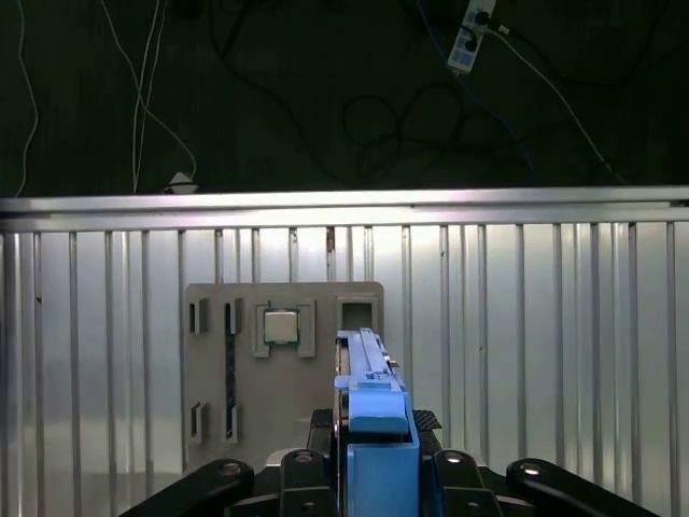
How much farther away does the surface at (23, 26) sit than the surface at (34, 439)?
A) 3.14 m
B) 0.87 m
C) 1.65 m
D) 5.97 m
B)

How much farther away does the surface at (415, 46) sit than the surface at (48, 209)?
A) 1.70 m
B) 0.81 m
B)

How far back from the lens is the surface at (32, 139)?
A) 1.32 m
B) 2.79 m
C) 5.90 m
A)

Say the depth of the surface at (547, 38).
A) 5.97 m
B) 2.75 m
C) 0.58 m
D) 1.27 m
D)

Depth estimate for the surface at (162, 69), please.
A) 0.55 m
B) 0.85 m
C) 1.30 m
C)

